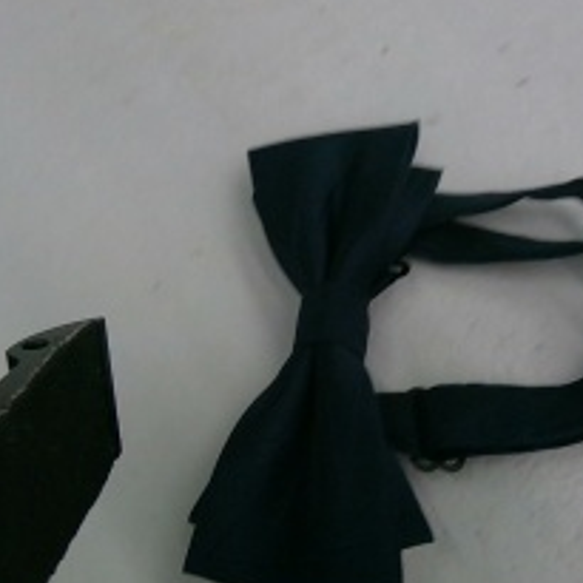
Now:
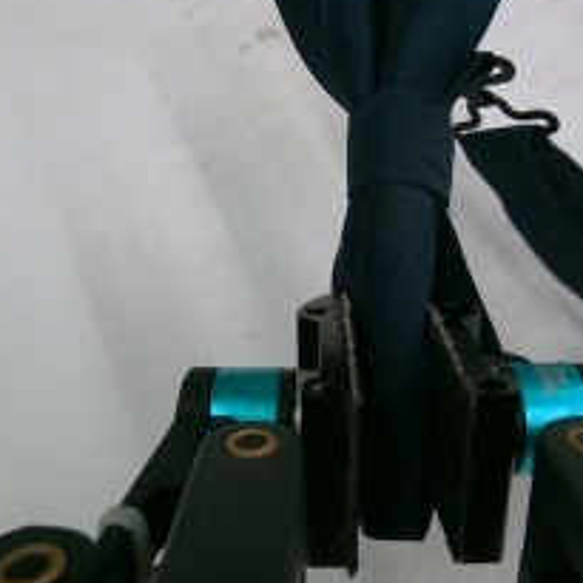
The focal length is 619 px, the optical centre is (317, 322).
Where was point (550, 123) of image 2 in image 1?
hidden
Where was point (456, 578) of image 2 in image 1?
hidden
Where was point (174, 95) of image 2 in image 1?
[87, 33]
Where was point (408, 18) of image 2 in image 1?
moved
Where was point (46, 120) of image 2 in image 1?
out of view
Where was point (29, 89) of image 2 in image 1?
out of view
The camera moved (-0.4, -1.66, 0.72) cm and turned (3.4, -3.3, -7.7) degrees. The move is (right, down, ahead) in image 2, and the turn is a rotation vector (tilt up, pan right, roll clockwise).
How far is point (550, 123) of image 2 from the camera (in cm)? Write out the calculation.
In image 1: hidden, so can't triangulate
Estimated depth ≈ 19.5 cm
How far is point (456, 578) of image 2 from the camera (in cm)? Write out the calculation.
In image 1: hidden, so can't triangulate
Estimated depth ≈ 14.0 cm
